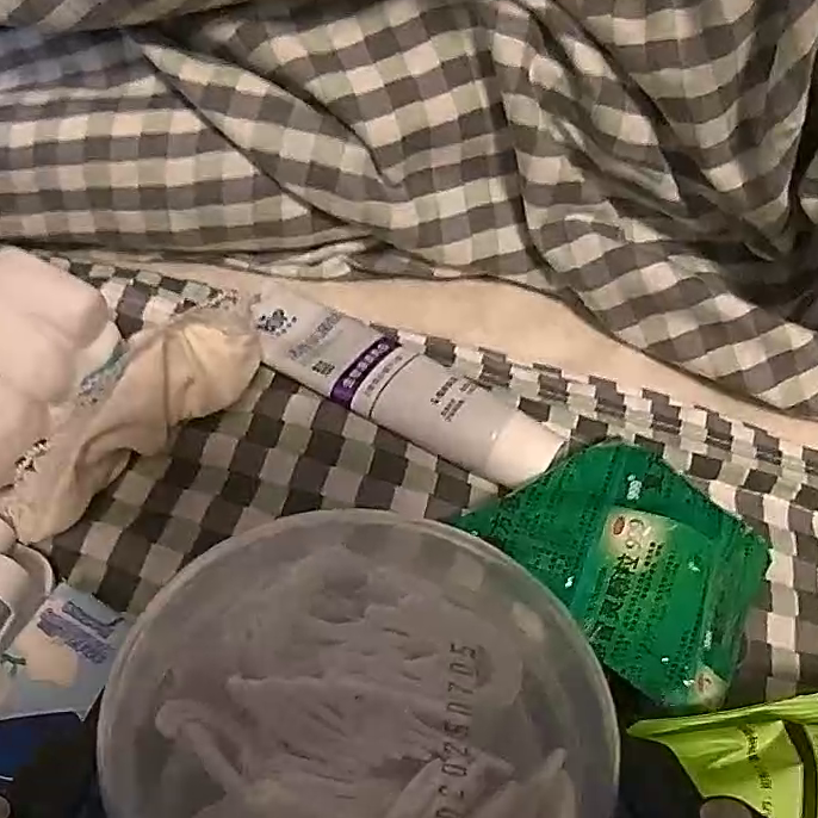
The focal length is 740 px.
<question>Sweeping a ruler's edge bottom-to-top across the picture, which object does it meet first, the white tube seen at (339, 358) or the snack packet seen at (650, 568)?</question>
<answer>The snack packet</answer>
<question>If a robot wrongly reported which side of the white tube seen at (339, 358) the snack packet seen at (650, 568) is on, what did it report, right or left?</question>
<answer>Left</answer>
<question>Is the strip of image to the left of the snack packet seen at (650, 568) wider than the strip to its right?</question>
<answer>Yes</answer>
